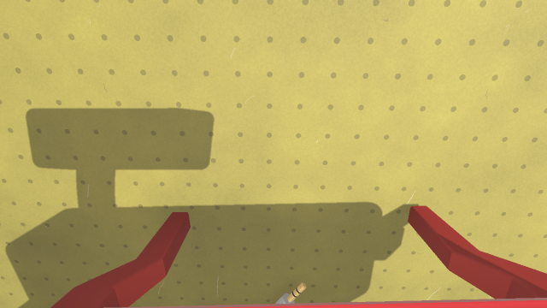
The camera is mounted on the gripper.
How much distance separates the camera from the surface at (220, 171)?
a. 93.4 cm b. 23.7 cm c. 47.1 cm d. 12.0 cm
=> d
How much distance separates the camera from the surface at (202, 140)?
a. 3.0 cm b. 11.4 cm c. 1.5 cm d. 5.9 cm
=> b
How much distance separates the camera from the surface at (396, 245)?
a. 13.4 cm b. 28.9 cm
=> a
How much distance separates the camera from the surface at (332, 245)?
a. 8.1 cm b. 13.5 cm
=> b
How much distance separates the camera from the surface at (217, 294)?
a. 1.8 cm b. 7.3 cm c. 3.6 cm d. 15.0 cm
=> d
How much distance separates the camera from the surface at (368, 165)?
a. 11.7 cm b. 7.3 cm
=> a
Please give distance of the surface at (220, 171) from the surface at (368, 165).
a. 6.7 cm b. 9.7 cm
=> a
